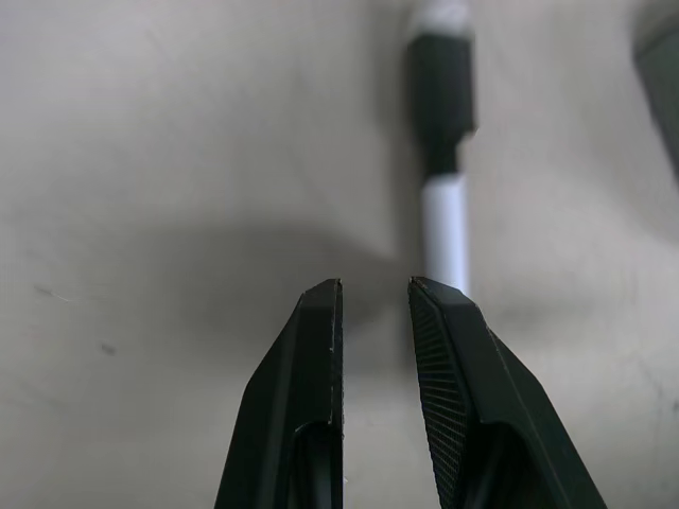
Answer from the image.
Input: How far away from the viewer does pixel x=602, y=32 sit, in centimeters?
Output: 10.4
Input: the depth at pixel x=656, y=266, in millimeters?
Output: 109
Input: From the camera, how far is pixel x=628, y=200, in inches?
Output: 4.2
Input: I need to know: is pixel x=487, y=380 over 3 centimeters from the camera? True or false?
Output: true
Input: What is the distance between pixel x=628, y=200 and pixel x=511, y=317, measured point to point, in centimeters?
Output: 4.3
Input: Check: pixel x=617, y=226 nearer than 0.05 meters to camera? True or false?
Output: false
